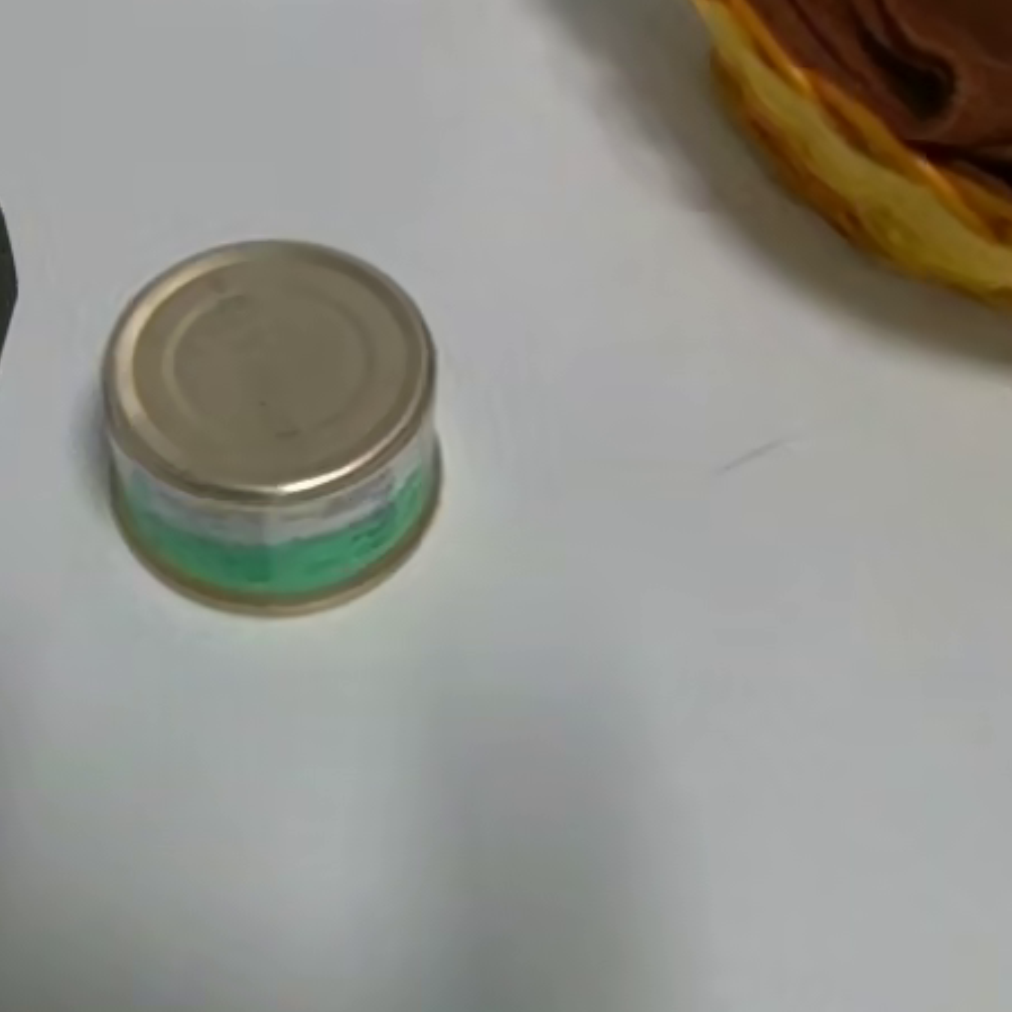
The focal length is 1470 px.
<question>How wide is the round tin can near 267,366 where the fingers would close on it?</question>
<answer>5.7 cm</answer>
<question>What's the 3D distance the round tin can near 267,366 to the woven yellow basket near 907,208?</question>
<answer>13.4 cm</answer>
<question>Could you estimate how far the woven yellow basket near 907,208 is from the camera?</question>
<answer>29.6 cm</answer>
